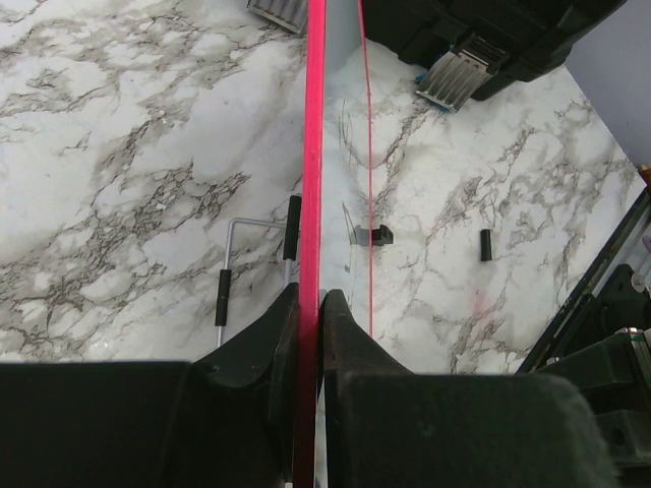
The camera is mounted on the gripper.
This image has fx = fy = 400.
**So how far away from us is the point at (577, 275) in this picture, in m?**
0.560

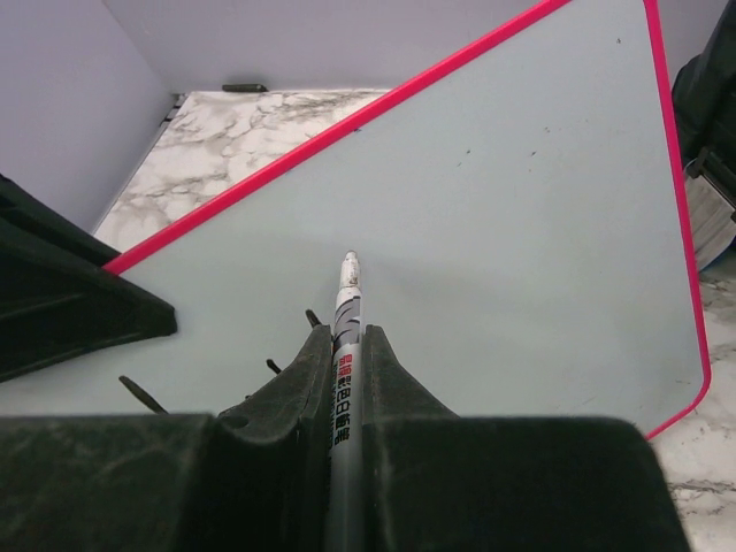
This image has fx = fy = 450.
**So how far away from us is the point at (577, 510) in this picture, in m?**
0.033

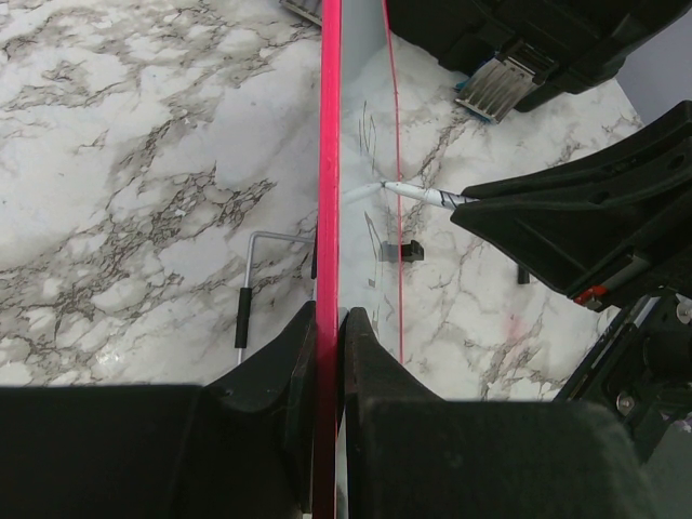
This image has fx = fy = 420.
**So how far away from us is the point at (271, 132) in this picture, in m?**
0.410

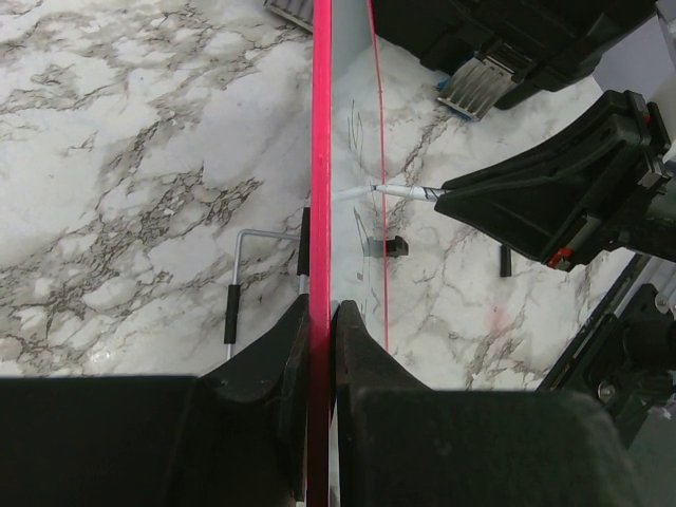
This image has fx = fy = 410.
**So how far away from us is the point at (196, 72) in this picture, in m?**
0.398

